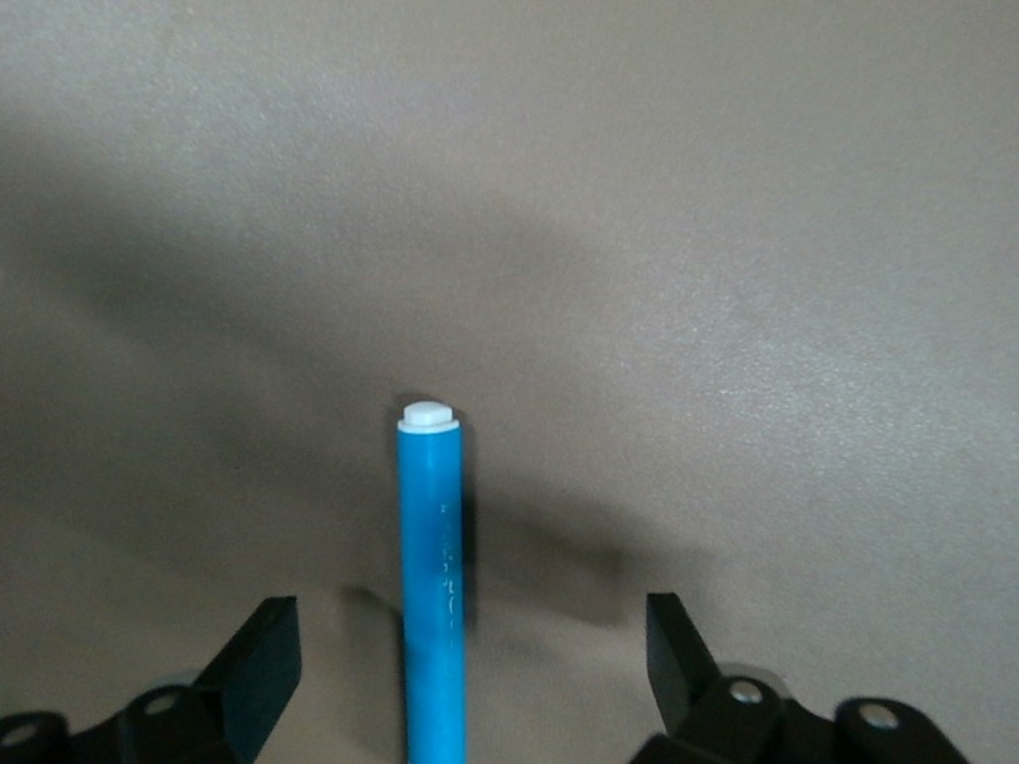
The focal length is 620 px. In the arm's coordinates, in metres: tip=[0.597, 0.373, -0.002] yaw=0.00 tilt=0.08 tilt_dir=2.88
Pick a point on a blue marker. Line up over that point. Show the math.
Blue marker: at (433, 575)
Spot straight below the gripper: (472, 608)
Offset right in the image ~ -0.006 m
Offset up in the image ~ 0.018 m
Image right, in the arm's axes = (cos(yaw), sin(yaw)) = (cos(0.00), sin(0.00)) = (1.000, 0.000)
Image up, in the arm's axes = (-sin(yaw), cos(yaw)) = (0.000, 1.000)
Move = offset right * image right + offset up * image up = -0.006 * (1.000, 0.000) + 0.018 * (0.000, 1.000) = (-0.006, 0.018) m
New position = tip + move = (0.597, 0.373) + (-0.006, 0.018) = (0.591, 0.391) m
Distance to move = sqrt((-0.006)**2 + 0.018**2) = 0.019 m
Lined up to begin with (within 0.02 m)? 0.019 < 0.02, so yes
